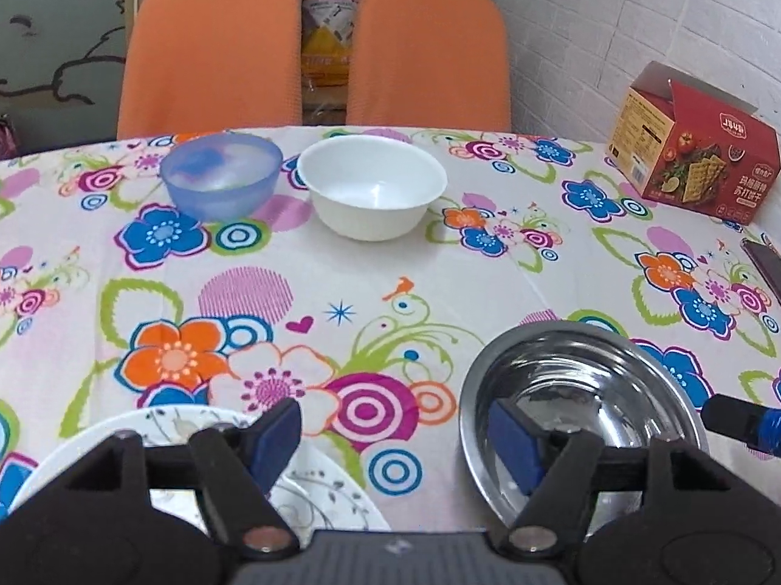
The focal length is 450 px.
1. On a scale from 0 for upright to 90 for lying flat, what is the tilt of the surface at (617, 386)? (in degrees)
36 deg.
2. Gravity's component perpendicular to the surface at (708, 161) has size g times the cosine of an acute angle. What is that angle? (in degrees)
89 deg.
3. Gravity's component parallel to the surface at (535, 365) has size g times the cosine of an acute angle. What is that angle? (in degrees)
42 deg.
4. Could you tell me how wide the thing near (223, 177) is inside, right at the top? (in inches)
3.6 inches.
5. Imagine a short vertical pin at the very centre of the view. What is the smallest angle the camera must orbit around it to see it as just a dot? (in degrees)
46 deg.
